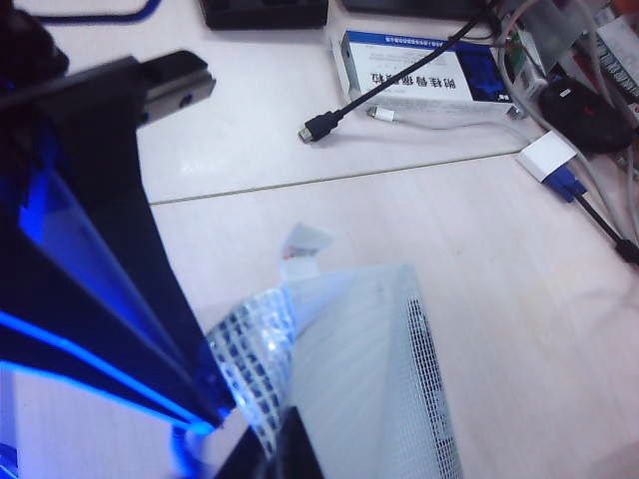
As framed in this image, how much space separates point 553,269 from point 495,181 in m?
0.109

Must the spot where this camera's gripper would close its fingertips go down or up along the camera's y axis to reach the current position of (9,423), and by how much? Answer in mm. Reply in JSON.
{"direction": "down", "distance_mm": 79}

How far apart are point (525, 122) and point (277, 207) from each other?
0.332m

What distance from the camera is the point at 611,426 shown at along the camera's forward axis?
38.5 cm

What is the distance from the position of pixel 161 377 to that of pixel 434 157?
0.428 m

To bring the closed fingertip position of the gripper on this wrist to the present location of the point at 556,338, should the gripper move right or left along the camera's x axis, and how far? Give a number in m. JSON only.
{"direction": "right", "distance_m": 0.218}

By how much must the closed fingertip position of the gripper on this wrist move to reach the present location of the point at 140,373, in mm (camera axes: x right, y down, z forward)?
(-31, -8, 3)

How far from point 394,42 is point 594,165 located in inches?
10.71

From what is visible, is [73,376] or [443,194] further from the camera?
[443,194]

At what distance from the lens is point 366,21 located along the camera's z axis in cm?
56.3

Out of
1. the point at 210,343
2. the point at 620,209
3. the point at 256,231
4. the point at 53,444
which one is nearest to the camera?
the point at 210,343

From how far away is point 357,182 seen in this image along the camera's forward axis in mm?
443

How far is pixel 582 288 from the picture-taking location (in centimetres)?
44.7

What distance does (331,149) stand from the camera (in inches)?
17.91

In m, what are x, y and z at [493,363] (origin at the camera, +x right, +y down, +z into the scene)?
(0.143, 0.107, 0.386)

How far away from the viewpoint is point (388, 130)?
48.6 cm

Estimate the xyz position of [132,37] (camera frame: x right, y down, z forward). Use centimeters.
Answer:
(-19.5, -20.3, 46.2)

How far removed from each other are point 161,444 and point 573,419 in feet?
1.066

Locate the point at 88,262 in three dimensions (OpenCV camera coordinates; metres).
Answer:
(-0.061, 0.006, 0.117)

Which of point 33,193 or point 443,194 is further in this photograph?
point 443,194

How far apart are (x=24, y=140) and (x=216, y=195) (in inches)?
11.51

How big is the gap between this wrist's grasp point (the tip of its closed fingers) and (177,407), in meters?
0.027

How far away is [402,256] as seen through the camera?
41.5 centimetres

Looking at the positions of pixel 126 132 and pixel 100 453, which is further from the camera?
pixel 100 453

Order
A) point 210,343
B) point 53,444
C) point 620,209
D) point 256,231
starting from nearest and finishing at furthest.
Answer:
point 210,343 < point 53,444 < point 256,231 < point 620,209

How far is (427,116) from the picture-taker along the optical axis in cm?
50.6

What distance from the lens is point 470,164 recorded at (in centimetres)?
49.1
